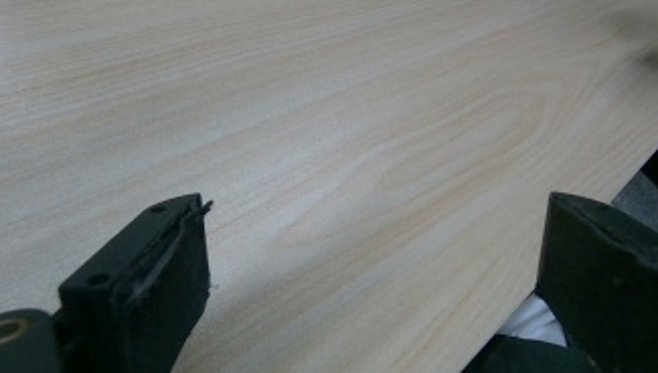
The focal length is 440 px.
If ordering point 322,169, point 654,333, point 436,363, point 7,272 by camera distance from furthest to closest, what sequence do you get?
point 322,169 > point 436,363 > point 7,272 > point 654,333

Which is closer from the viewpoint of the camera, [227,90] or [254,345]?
[254,345]

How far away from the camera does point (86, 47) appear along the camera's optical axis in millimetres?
156

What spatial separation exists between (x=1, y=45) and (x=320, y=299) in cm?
13.3

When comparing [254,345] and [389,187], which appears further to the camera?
[389,187]

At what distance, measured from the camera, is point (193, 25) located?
17.8 centimetres

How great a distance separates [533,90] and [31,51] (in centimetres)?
23.4

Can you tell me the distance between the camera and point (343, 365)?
0.130 metres

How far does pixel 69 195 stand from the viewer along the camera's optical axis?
12.8cm

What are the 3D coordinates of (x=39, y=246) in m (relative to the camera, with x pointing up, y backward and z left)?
(-0.016, -0.119, 0.078)

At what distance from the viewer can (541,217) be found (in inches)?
7.58

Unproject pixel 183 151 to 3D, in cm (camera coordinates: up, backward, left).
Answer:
(1.2, -14.8, 4.9)

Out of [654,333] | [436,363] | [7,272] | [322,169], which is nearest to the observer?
[654,333]

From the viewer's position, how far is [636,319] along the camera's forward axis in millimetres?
67

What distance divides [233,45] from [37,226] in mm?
99

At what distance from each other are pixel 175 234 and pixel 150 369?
0.076 ft

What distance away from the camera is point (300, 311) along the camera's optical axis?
0.440ft

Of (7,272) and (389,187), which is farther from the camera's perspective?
(389,187)

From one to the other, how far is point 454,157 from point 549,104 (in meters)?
0.090

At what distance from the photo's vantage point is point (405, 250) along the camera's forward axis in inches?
6.24

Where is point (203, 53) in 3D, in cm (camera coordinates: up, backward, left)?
(5.2, -17.3, 4.9)

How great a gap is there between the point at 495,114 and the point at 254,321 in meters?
0.158

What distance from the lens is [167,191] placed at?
0.457 feet
